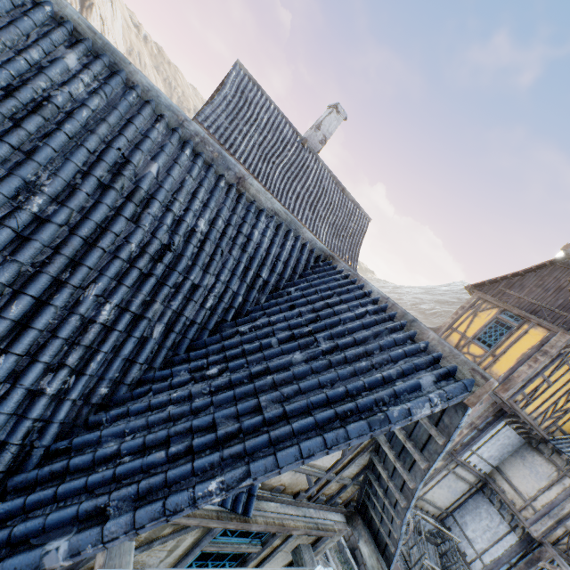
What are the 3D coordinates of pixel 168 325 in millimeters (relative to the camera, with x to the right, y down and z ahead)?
(-1330, 464, 3262)

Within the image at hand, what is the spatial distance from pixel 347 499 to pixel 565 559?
13925 millimetres

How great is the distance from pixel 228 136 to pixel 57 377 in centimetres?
1041

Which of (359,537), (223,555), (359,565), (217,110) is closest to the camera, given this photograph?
(223,555)

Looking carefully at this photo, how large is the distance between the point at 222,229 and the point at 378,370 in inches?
101

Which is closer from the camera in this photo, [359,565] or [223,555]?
[223,555]

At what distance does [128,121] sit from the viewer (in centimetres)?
313

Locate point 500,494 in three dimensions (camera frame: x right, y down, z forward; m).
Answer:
(8.89, 8.64, 11.73)

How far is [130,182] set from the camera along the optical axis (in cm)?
309

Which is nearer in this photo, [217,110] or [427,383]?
[427,383]

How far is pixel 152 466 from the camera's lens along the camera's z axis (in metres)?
2.21

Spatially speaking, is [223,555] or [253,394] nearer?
[253,394]

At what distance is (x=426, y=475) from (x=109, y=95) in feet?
17.6

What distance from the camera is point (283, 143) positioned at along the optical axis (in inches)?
504

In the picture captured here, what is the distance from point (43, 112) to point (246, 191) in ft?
7.35

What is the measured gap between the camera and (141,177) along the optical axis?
3.15m

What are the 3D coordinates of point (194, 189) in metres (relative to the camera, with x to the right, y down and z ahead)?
(-1.14, -1.21, 3.61)

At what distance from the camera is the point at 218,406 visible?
2.66 metres

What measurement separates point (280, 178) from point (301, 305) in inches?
391

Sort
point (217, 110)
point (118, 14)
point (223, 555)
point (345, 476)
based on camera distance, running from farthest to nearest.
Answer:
point (118, 14) → point (217, 110) → point (345, 476) → point (223, 555)

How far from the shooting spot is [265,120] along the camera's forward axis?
12258 mm

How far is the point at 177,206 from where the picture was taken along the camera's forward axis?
3.38 meters

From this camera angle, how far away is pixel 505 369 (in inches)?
414
